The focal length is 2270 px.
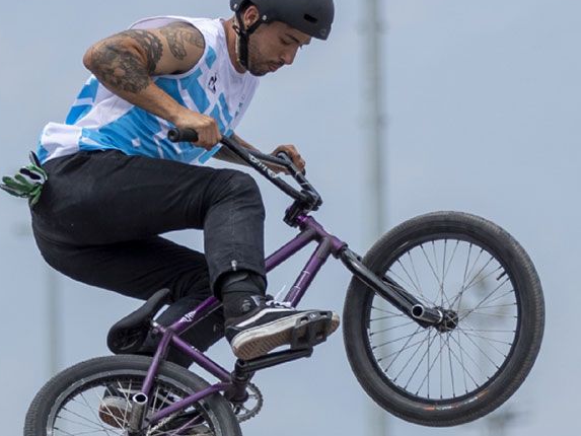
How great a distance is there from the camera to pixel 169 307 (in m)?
10.3

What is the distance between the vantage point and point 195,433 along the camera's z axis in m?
10.1

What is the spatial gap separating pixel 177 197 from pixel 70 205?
0.49 meters

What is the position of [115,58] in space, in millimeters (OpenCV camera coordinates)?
(-740, -673, 9578)

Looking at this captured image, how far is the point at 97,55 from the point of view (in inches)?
375

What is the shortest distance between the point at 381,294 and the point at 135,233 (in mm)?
1147

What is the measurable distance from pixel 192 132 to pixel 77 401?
137 cm

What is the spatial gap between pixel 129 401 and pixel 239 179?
1.09 meters

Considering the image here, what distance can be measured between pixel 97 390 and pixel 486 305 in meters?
1.80

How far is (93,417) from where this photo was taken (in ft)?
33.2

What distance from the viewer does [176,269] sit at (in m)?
10.5

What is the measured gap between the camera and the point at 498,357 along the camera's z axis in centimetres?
1046

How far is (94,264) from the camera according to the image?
10503 millimetres

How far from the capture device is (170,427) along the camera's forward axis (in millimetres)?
10130

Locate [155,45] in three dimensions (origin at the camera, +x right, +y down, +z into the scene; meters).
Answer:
(-0.58, -0.74, 9.73)

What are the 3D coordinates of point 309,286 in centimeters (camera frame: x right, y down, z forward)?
(9, 31, 1012)

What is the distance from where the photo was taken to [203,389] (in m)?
10.1

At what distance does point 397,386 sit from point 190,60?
185 centimetres
